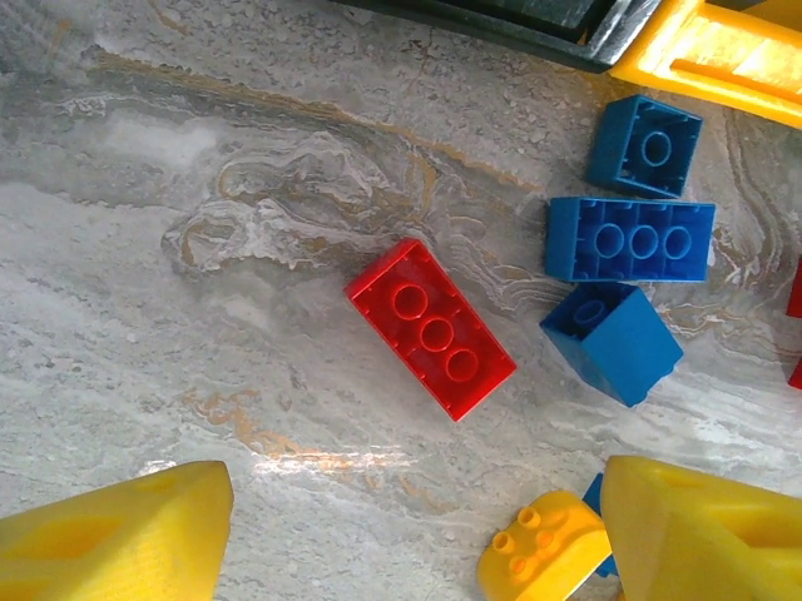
Prompt: If a printer prints this photo starting from its bottom edge, which of the small curved yellow brick at (541, 567) or the red brick at (432, 328) gets printed first?
A: the red brick
B: the small curved yellow brick
Response: B

Prompt: If the robot must leave behind whichever item appears nearer the top of the photo, which of the small curved yellow brick at (541, 567) or the red brick at (432, 328) does it take?
A: the small curved yellow brick
B: the red brick
Response: A

Prompt: If you counted objects on each side of the photo's vertical midline, which side's count, right or left, would leave out the small curved yellow brick at (541, 567)?
A: left
B: right
Response: A

